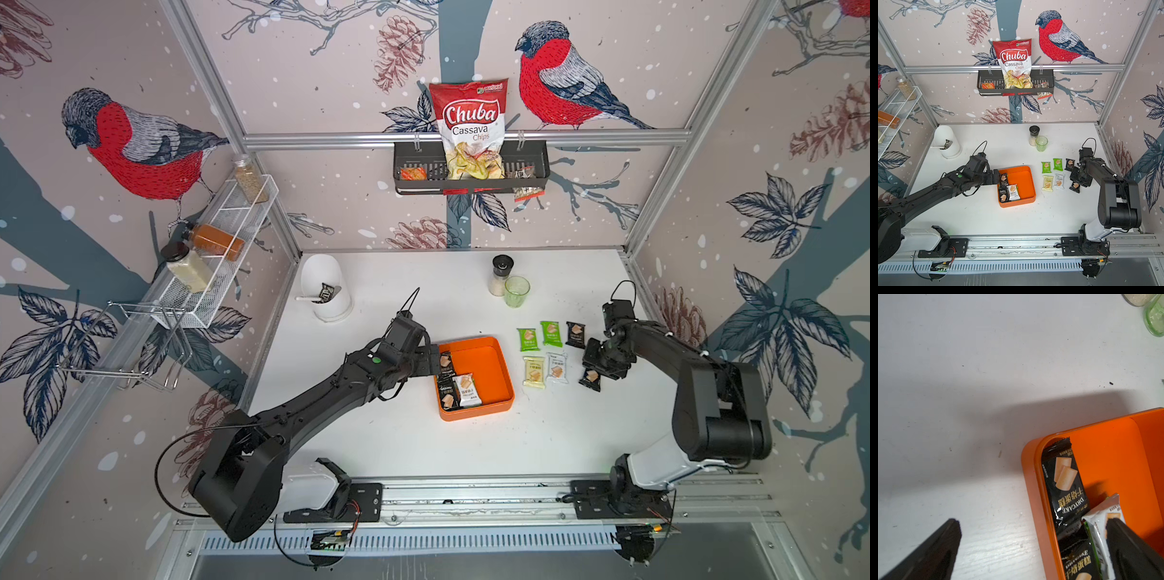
**Question:** What's the sideways correction so the jaws line up with the black cookie packet at (1065,481)? Don't use digits.
**Answer:** Right: thirty-two millimetres.

**Question:** Moving forward 70 millimetres along where it's aimed, does the hand stay short of the orange storage box at (1130,466)? Write 1 for yes and 0 for no.
**Answer:** 1

**Question:** how far is the orange storage box at (1130,466) off the gripper centerline, left or right? Don't use digits.
**Answer:** Right: one hundred thirty-five millimetres.

**Question:** find the forward offset of the black cookie packet at (1065,481) from the fingertips along the approach axis
Don't use digits.
**Answer:** Sixty-three millimetres.

